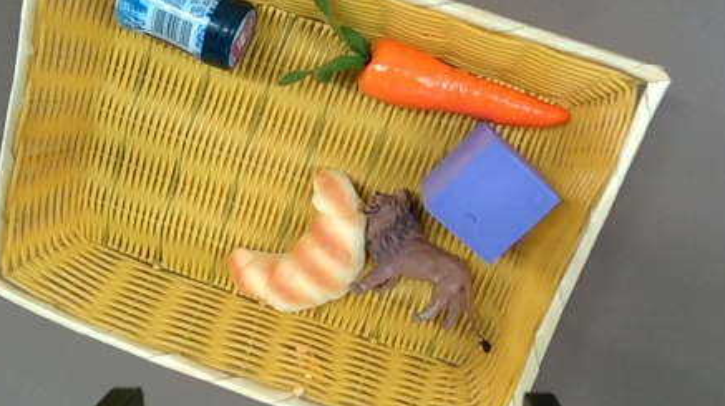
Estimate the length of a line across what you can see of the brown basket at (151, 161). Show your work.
True size ≈ 38.0 cm
Opposite edges: (11, 95), (579, 270)
Apparent size = √((579 − 11)² + (270 − 95)²) = 594 px
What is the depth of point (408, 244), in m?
0.45
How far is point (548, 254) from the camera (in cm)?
42.5
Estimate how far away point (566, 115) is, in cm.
42.7
